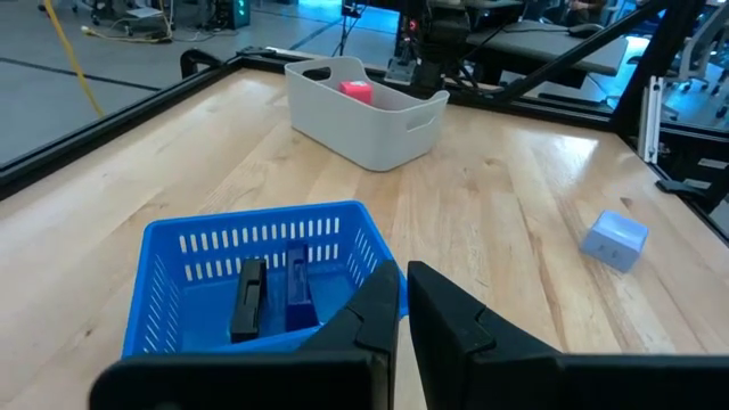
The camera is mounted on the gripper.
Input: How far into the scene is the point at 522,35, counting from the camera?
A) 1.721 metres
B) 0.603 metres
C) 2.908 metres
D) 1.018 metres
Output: D)
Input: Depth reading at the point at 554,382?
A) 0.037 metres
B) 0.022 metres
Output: A)
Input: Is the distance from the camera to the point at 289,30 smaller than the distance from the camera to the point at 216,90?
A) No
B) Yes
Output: A)
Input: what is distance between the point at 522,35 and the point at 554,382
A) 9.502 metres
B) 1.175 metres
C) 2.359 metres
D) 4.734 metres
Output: B)
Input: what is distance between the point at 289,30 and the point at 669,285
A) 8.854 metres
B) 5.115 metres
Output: B)
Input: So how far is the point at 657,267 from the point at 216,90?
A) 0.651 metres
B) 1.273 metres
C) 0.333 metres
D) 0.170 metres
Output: A)
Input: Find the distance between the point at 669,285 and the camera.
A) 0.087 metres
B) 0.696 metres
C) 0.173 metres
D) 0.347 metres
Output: D)
